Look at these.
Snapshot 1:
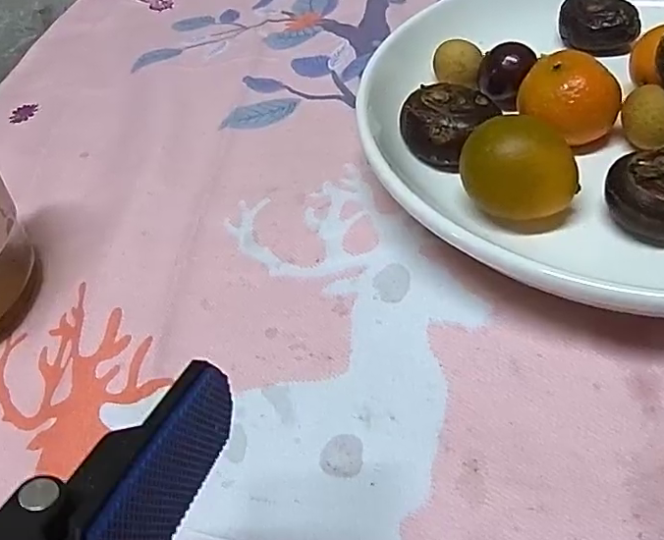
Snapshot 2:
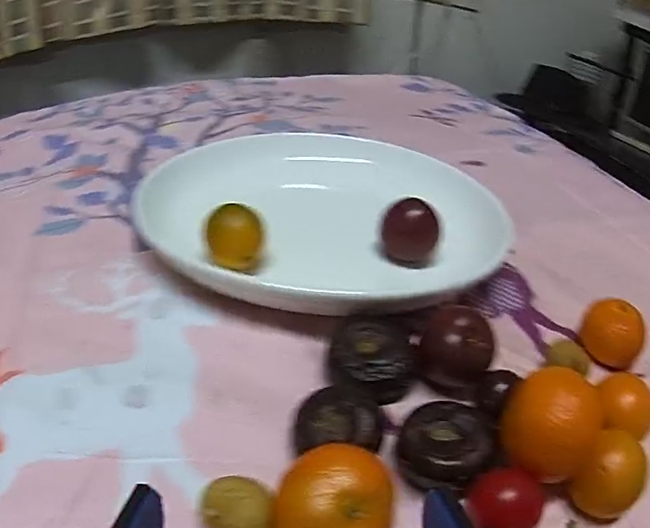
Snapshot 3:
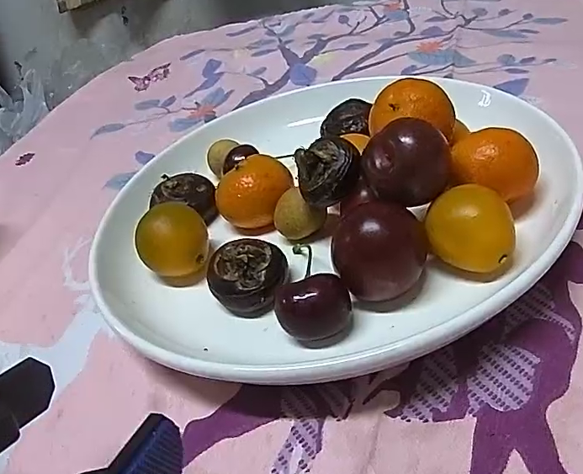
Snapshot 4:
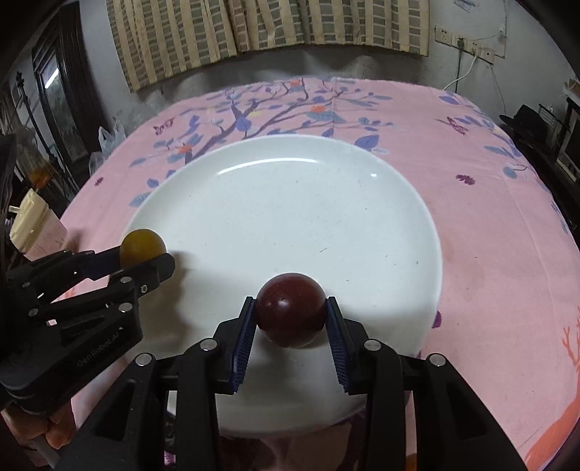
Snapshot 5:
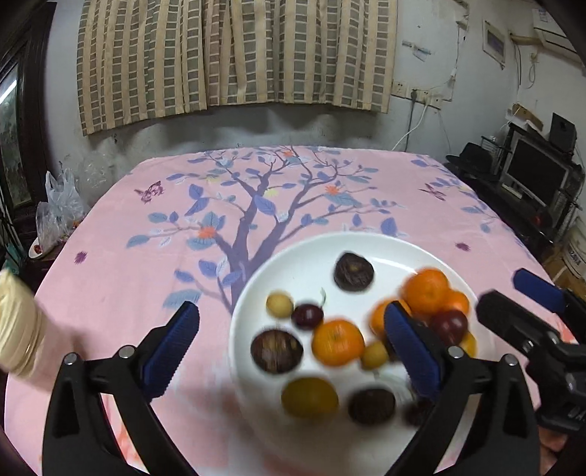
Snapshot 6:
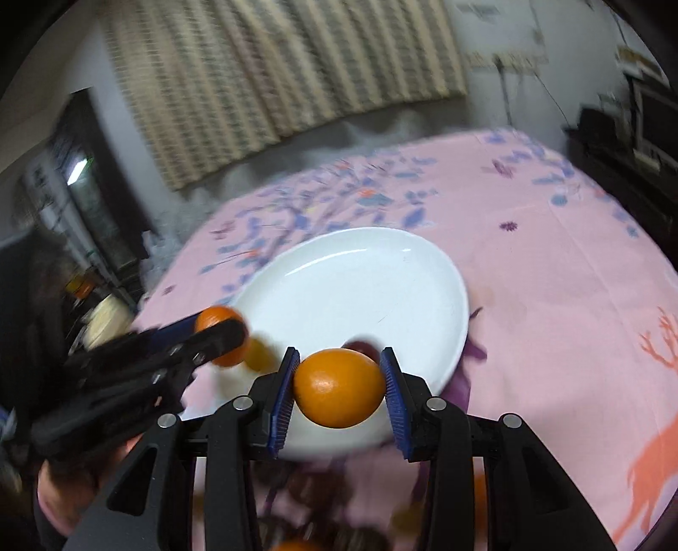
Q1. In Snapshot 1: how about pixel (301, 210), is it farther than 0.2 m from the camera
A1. Yes

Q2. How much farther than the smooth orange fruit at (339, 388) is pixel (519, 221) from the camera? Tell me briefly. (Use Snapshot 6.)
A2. Approximately 0.178 m.

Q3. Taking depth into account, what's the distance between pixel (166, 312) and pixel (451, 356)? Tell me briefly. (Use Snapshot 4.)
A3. About 0.211 m, straight-line.

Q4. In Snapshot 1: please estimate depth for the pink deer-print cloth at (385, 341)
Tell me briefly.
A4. Approximately 0.197 m.

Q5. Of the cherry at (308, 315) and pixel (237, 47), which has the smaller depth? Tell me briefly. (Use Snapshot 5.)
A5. The cherry at (308, 315), by the look of it.

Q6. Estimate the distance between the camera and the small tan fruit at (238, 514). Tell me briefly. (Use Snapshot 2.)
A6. Approximately 0.145 m.

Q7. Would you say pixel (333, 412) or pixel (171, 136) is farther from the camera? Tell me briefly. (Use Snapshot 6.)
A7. Pixel (171, 136), I'd say.

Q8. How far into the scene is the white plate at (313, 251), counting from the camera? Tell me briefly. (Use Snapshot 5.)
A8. The depth is 0.253 m.

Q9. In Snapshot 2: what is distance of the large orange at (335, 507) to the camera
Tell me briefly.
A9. It's 0.137 m away.

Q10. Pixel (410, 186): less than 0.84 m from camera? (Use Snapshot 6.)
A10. Yes

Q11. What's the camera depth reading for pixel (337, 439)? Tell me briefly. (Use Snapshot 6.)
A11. Close to 0.163 m.

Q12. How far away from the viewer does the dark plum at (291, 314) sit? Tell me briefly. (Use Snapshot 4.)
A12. 0.102 m.

